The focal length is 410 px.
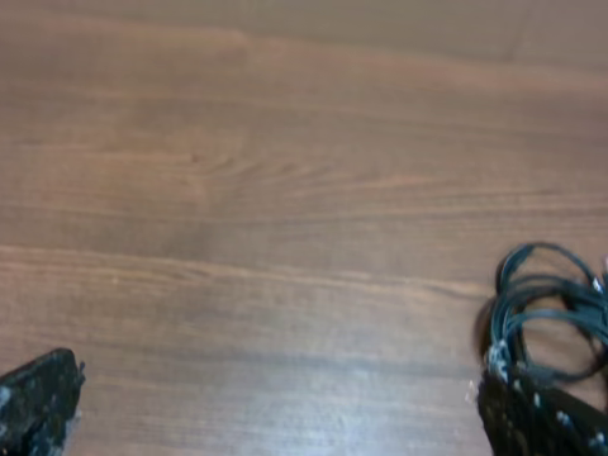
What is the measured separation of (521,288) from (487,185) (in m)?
0.12

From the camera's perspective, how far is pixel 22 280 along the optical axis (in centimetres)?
30.1

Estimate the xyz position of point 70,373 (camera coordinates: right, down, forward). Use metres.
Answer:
(-0.053, 0.033, 0.089)

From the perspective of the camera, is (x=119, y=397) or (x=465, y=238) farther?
(x=465, y=238)

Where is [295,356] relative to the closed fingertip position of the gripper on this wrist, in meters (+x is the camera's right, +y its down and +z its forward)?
(-0.001, 0.058, 0.199)

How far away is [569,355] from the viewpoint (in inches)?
12.66

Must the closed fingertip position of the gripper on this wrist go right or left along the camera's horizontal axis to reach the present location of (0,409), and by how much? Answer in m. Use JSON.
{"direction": "left", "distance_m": 0.046}

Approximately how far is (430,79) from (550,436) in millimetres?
533

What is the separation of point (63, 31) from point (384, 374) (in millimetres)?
562

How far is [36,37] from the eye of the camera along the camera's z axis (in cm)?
50.0

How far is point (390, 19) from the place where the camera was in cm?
55.6

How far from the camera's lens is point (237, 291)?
1.047 ft

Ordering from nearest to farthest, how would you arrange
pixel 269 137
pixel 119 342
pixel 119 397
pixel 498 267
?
1. pixel 119 397
2. pixel 119 342
3. pixel 498 267
4. pixel 269 137

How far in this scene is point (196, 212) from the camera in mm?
362

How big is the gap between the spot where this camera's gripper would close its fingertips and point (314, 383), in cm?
20.3

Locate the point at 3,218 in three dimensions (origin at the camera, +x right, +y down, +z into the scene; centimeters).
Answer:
(-25.4, -0.8, 33.3)

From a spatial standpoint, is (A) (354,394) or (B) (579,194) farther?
(B) (579,194)

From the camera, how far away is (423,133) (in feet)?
1.54

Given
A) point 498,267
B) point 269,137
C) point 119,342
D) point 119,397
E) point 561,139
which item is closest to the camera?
point 119,397

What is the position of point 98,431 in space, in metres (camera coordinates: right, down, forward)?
(-0.128, 0.127, 0.248)

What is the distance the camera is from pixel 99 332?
0.29 meters

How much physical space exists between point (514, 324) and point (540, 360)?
0.03 m

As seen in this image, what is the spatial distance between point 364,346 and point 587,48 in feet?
1.83

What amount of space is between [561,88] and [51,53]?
658 mm

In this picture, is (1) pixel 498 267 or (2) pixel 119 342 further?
(1) pixel 498 267

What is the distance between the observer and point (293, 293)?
12.77 inches

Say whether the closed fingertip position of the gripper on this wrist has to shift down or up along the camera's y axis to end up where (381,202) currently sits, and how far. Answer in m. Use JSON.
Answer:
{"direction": "up", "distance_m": 0.059}
